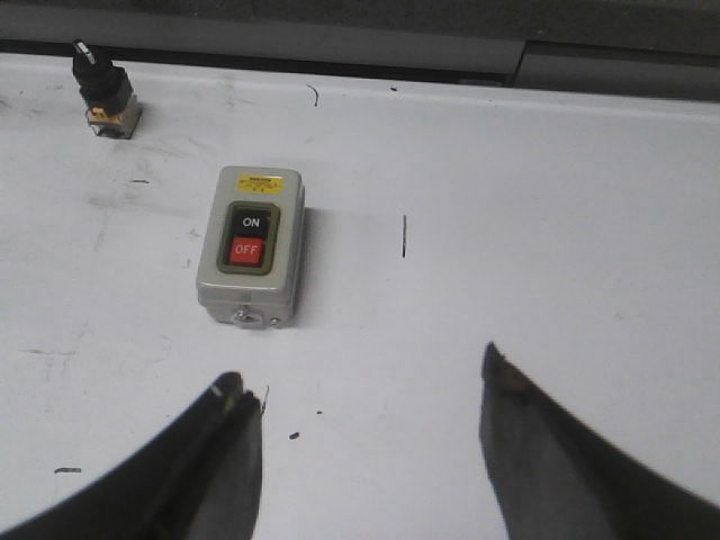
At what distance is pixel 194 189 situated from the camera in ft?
1.40

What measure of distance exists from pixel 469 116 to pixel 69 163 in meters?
0.33

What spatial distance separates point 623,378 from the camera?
0.36 meters

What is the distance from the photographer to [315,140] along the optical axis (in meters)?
0.46

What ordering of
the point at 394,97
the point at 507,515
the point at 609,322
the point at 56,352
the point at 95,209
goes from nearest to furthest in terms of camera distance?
the point at 507,515
the point at 56,352
the point at 609,322
the point at 95,209
the point at 394,97

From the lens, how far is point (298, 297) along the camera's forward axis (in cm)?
38.1

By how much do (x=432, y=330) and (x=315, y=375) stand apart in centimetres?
8.4

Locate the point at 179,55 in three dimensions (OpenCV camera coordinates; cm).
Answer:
(-15.8, -18.0, 49.8)

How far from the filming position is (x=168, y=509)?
69mm

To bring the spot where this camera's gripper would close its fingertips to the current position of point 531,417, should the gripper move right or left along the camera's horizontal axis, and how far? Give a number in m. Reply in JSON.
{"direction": "right", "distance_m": 0.025}

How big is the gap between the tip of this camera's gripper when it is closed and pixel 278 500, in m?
0.23

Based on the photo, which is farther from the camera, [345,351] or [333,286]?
[333,286]

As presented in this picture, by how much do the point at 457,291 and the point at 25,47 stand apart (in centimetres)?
43.7

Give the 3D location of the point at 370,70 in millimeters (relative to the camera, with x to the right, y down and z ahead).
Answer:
(13, -168, 499)

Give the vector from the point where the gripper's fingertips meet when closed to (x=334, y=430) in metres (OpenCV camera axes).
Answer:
(-0.016, 0.073, 0.220)

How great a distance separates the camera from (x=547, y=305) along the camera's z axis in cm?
38.5

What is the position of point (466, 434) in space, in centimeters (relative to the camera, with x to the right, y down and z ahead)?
(6.7, 10.8, 33.8)

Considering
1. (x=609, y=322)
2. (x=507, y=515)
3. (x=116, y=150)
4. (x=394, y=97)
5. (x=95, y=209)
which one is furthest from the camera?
(x=394, y=97)

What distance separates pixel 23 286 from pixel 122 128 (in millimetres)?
141

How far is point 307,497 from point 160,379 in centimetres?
11.7

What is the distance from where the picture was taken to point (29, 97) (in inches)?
18.44

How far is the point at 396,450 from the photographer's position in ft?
1.09

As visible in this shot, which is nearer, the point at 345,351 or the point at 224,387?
the point at 224,387

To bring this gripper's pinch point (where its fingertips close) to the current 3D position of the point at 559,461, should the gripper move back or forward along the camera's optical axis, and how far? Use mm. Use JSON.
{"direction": "back", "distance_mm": 40}

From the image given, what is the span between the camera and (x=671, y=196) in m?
0.44

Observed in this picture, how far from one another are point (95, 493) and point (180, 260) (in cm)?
33.5

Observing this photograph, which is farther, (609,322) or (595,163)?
(595,163)
